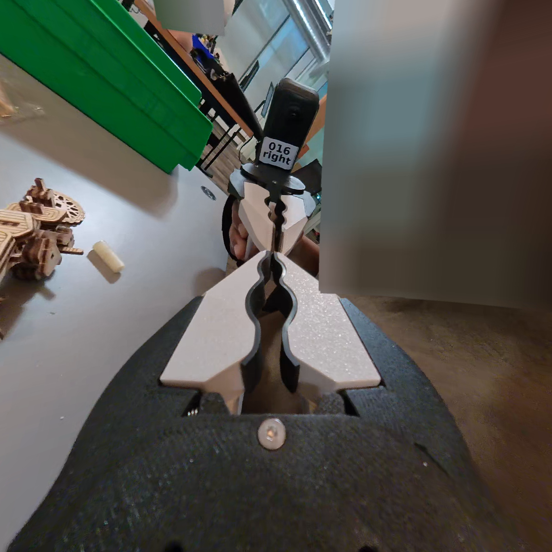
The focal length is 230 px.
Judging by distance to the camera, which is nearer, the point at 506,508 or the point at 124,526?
the point at 124,526

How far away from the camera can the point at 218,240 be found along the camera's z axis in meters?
0.350

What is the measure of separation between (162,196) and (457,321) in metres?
0.340

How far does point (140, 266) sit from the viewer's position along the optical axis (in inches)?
7.95

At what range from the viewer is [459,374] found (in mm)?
140

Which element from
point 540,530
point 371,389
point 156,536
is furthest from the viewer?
point 540,530

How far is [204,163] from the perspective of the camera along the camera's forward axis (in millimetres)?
3082

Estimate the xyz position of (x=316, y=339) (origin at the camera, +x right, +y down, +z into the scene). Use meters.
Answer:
(0.013, 0.021, 0.077)

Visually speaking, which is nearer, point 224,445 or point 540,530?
point 224,445

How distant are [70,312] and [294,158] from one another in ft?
0.805

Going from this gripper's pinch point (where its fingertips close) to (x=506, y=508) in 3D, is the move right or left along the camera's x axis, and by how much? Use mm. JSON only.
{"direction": "right", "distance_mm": 94}

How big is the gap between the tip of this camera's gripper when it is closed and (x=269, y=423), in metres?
0.111

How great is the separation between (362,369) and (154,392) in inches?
2.29

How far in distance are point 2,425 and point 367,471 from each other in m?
0.141

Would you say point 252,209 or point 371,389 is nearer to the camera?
point 371,389

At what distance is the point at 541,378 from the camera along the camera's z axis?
0.122 meters

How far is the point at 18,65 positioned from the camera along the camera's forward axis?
0.241 meters

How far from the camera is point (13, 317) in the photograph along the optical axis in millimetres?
118

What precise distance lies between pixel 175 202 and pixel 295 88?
204mm

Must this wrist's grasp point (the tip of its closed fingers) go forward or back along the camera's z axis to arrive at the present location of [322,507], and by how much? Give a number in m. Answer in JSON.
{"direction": "back", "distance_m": 0.112}

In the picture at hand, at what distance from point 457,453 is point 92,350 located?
0.170 m

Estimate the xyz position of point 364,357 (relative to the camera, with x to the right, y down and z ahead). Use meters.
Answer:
(0.027, 0.025, 0.071)

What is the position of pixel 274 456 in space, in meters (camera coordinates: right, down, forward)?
(0.000, 0.036, 0.047)

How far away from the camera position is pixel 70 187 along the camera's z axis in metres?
0.197

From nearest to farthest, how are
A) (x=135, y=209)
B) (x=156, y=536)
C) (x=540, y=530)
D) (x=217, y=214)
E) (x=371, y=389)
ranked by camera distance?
1. (x=156, y=536)
2. (x=371, y=389)
3. (x=540, y=530)
4. (x=135, y=209)
5. (x=217, y=214)

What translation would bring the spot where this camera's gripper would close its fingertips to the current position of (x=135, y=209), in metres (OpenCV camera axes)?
(-0.149, -0.056, 0.092)

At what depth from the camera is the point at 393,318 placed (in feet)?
0.638
